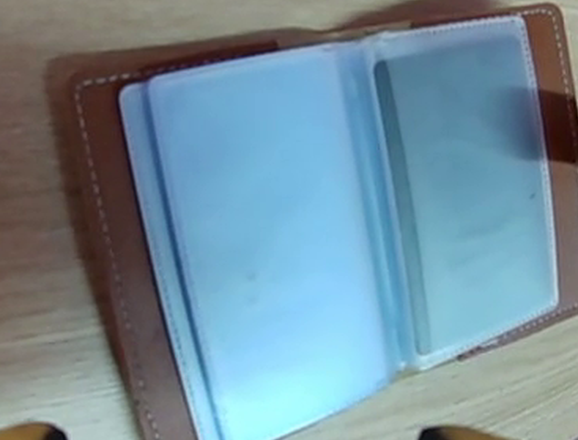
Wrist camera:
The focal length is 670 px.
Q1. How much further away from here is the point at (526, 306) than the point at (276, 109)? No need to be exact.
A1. 4 centimeters

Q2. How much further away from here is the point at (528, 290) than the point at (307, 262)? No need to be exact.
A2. 3 centimeters

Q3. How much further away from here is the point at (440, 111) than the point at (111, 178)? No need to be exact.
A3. 4 centimeters

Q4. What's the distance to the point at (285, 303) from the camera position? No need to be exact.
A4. 17 centimeters

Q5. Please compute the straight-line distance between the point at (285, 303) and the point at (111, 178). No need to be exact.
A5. 5 centimeters

